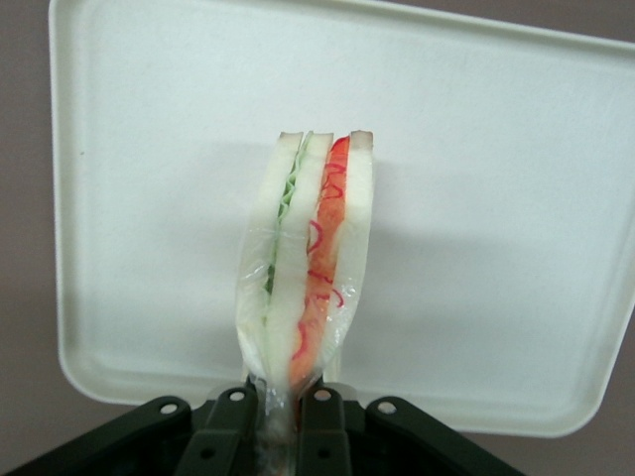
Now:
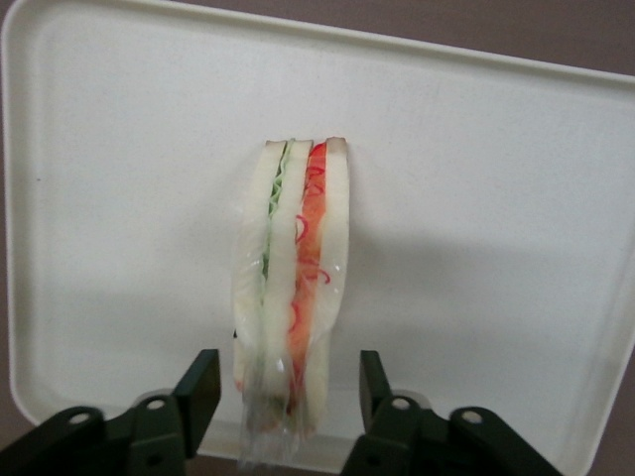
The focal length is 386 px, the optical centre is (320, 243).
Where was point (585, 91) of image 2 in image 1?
[598, 59]
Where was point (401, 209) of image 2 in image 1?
[432, 173]
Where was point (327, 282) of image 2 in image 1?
moved
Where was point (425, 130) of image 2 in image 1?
[453, 98]
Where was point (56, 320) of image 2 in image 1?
[100, 292]
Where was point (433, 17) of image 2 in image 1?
out of view
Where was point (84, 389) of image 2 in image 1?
[129, 358]
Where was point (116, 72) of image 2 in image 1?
[160, 45]
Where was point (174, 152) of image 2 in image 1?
[217, 123]
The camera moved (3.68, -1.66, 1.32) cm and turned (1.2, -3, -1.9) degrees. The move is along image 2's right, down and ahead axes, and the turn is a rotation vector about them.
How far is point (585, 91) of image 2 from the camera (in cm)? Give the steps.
Same point in image 1: (598, 59)
Lens distortion: small
Without the rotation = (598, 59) rotated by (-1.2, 3, 1.9) degrees = (633, 71)
Shift in x = 633 − 585 = 48 px
Pixels from centre = 633 − 320 = 313 px
Depth = (focal length × move right − pixels from centre × move ahead) / shift = (386 × 3.68 − 313 × 1.32) / 48 = (1420.48 − 413.16) / 48 = 1007.32 / 48 = 21.0 cm
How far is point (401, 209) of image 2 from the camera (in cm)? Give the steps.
Same point in image 1: (432, 173)
Lens distortion: small
Without the rotation = (432, 173) rotated by (-1.2, 3, 1.9) degrees = (456, 184)
Shift in x = 456 − 401 = 55 px
Pixels from centre = 456 − 320 = 136 px
Depth = (focal length × move right − pixels from centre × move ahead) / shift = (386 × 3.68 − 136 × 1.32) / 55 = (1420.48 − 179.52) / 55 = 1240.96 / 55 = 22.6 cm
